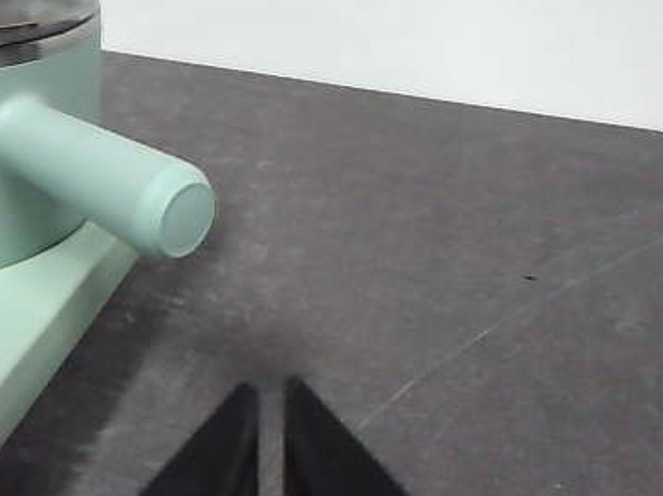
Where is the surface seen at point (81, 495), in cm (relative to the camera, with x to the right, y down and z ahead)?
(-8.8, 8.7, 29.0)

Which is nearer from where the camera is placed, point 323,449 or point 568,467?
point 323,449

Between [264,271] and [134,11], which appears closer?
[264,271]

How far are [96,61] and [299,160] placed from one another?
0.26 m

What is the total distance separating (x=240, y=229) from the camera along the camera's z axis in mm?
475

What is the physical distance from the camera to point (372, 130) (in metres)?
0.64

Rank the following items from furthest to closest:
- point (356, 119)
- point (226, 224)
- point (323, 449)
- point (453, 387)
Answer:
point (356, 119)
point (226, 224)
point (453, 387)
point (323, 449)

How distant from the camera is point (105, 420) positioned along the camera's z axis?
0.32 metres

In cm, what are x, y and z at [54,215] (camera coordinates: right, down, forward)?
(-10.9, -1.3, 31.8)

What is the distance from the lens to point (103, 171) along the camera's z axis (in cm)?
25.2

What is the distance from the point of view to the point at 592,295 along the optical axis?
0.46m

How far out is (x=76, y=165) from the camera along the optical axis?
0.26m

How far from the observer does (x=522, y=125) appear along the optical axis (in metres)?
0.70

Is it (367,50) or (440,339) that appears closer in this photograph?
(440,339)

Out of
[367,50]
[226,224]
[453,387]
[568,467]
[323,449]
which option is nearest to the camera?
[323,449]

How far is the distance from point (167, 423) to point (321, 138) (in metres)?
0.33

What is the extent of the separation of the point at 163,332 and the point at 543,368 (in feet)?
0.58

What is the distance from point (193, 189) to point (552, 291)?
0.27 meters

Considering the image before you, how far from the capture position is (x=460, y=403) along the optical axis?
36.6 centimetres

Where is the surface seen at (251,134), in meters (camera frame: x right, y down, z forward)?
(-0.059, -0.084, 0.606)

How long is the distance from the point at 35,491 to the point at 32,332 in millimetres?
58

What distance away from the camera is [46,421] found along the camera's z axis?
318 millimetres

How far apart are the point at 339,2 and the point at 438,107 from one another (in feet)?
0.40
